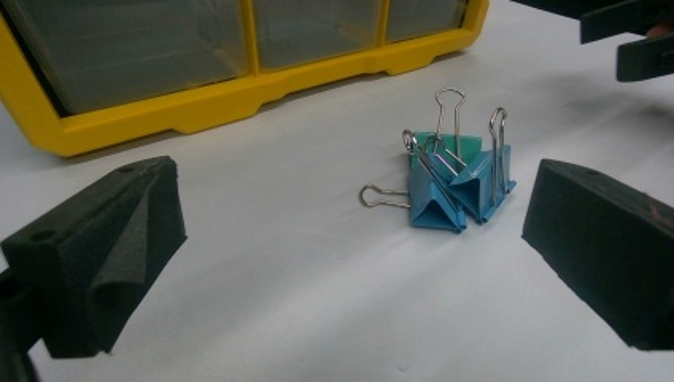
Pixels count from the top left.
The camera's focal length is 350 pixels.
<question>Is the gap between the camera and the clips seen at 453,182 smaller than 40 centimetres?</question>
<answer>yes</answer>
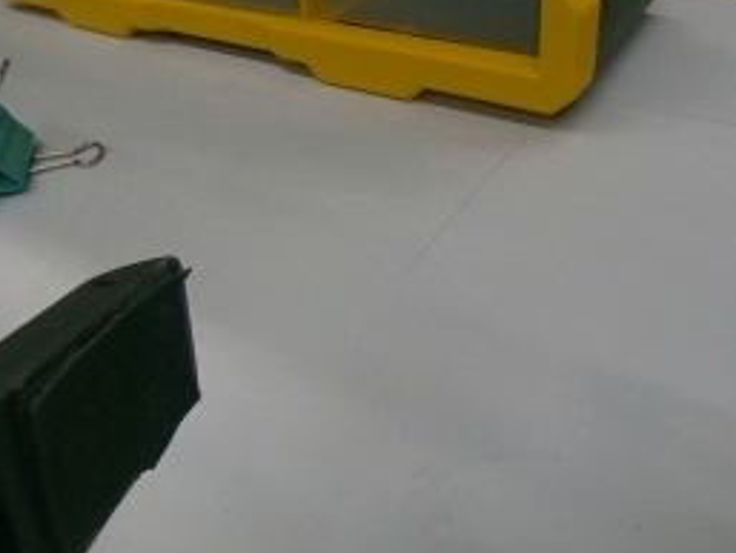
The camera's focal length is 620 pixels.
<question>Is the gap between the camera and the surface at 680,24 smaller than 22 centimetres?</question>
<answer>no</answer>
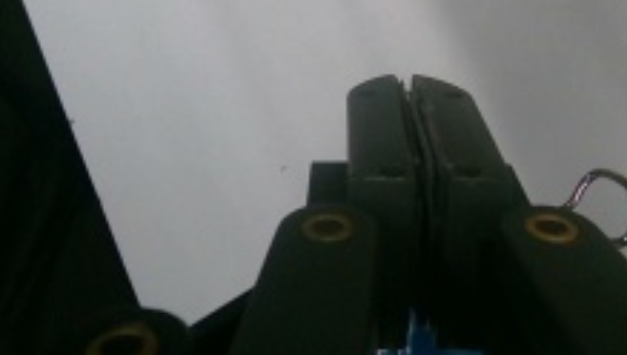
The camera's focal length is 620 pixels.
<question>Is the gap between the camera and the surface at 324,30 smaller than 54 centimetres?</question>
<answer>yes</answer>
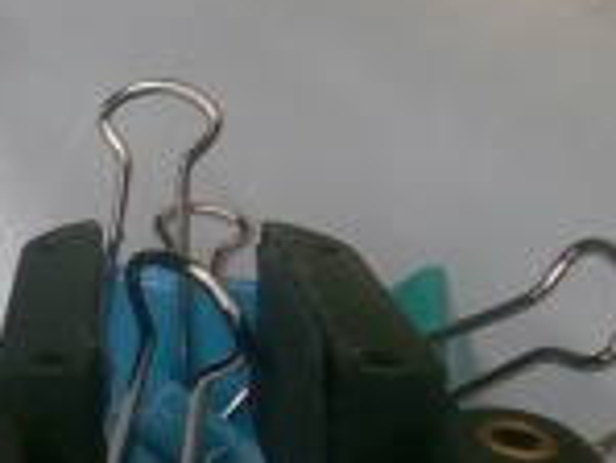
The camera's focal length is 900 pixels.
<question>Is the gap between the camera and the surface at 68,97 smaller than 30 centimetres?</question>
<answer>yes</answer>
